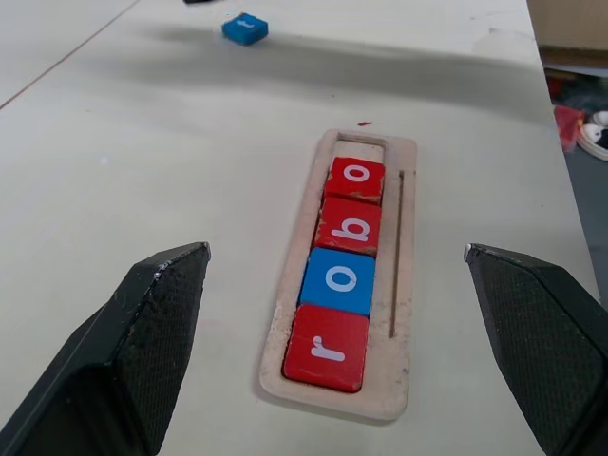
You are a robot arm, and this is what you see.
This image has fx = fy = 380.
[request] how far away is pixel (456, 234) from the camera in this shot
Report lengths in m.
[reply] 0.198m.
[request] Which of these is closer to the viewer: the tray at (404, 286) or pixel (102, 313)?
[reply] Pixel (102, 313).
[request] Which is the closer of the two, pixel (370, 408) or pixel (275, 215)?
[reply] Pixel (370, 408).
